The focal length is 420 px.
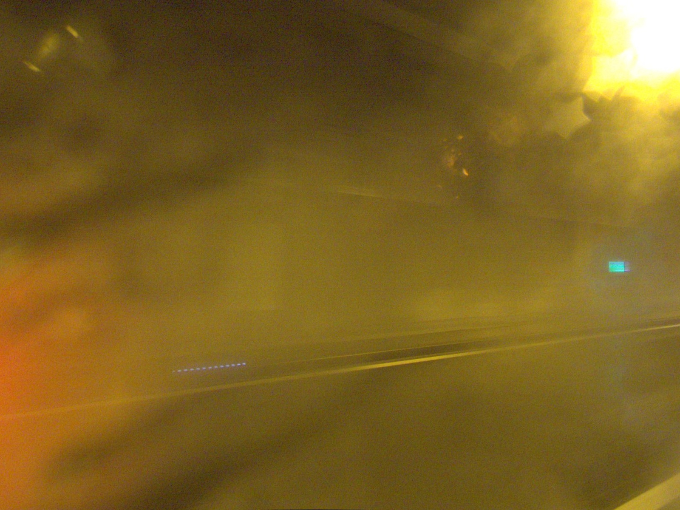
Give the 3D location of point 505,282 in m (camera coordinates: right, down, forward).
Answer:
(3.92, 0.64, 10.20)

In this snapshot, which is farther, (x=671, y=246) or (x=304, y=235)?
(x=671, y=246)

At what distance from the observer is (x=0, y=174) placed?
4895mm

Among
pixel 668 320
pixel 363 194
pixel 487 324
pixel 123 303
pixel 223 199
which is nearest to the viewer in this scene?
pixel 123 303

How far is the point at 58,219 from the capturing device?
5.21 meters

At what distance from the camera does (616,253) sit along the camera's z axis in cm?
1344

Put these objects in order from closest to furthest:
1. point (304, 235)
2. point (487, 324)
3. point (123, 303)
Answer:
point (123, 303) < point (304, 235) < point (487, 324)

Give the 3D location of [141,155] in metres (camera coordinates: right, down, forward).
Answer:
(-2.78, -1.33, 5.72)

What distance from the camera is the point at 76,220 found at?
5.33m

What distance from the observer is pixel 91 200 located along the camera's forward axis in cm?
541

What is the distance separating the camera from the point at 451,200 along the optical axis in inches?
363

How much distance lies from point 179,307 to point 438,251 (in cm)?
534

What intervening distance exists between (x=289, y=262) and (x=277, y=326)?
1.06 metres

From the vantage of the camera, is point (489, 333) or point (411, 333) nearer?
point (411, 333)

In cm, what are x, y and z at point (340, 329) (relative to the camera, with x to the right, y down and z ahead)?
(0, 127, 742)

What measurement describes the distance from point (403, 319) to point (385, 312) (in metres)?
0.42

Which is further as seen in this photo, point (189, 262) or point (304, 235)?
point (304, 235)

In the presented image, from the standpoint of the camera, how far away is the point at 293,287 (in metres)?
7.00

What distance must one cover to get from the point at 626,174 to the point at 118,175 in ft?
45.6

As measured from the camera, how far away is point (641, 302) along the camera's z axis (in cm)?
1351

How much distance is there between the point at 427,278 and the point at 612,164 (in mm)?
7447

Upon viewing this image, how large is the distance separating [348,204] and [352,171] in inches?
22.7

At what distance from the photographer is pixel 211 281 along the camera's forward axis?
6.61 m
